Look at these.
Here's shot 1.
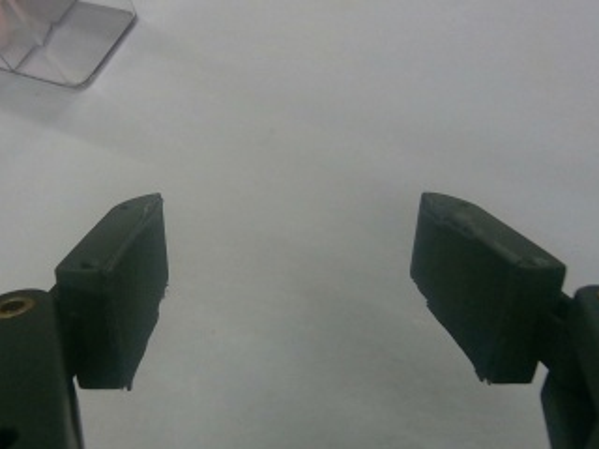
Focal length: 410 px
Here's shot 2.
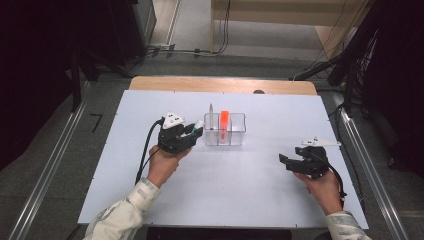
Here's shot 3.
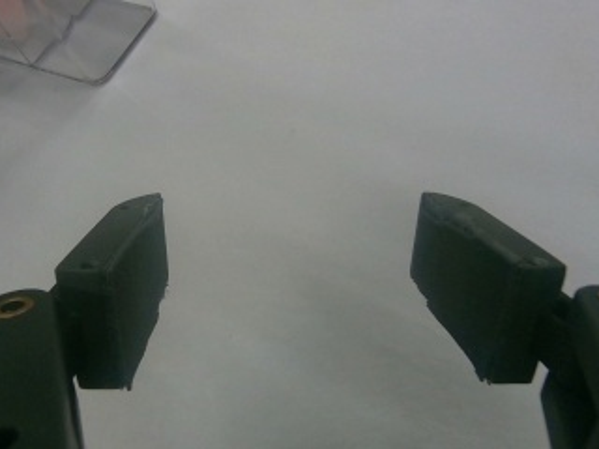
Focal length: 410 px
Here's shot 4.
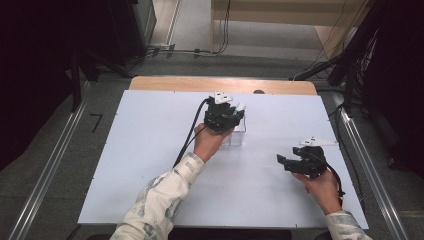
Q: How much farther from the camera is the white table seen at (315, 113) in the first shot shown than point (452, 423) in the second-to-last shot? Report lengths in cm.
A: 5.5
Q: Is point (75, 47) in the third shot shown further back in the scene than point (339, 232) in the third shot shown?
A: Yep.
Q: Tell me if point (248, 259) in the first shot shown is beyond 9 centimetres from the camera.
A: Yep.
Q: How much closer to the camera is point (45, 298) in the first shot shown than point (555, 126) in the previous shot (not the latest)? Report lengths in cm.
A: 10.5
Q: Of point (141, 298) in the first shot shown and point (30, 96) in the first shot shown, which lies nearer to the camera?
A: point (141, 298) in the first shot shown
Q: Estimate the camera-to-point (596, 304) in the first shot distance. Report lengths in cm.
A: 6.7
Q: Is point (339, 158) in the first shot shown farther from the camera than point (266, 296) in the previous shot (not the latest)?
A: Yep.
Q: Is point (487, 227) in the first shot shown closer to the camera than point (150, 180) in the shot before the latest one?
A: Yep.
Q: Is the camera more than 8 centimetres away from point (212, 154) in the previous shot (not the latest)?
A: Yep.
